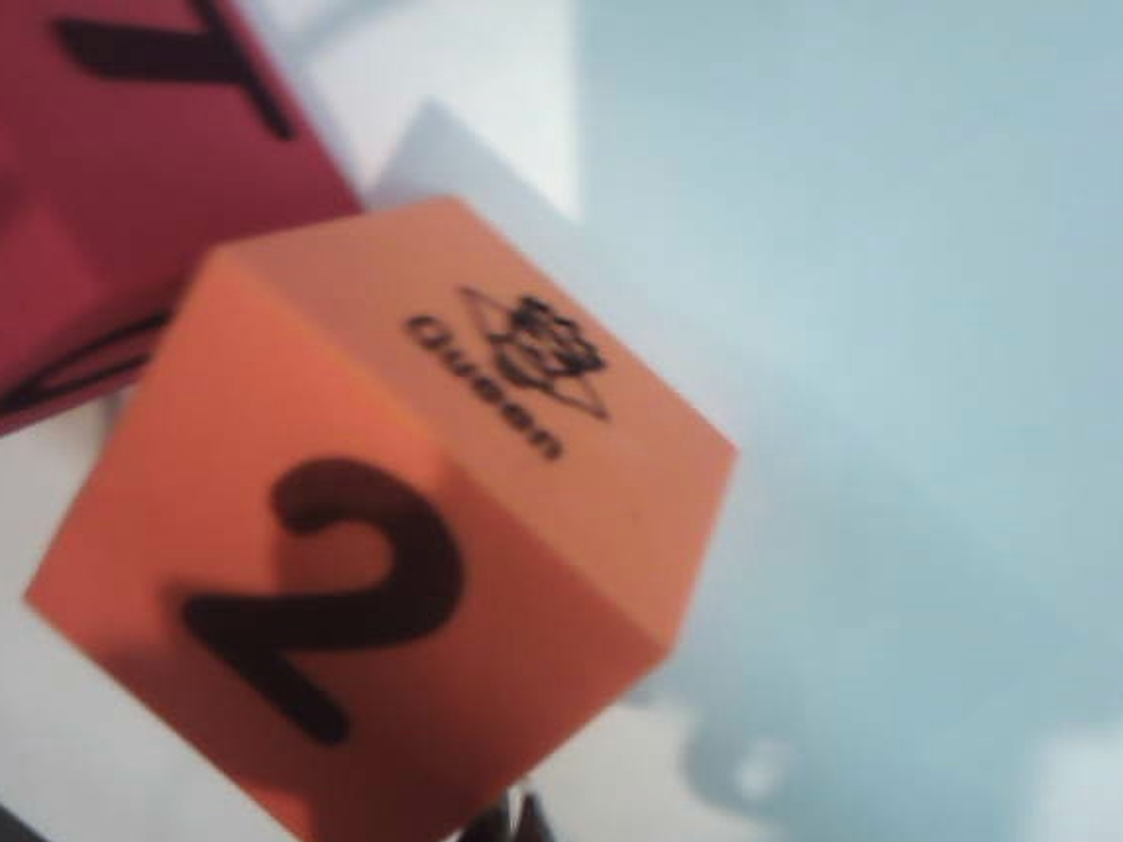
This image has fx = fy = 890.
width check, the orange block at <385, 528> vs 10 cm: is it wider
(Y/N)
N
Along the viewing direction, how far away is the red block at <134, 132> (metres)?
0.089 m
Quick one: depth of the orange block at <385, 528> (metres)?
0.077 m
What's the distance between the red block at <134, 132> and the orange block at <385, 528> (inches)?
1.9 in
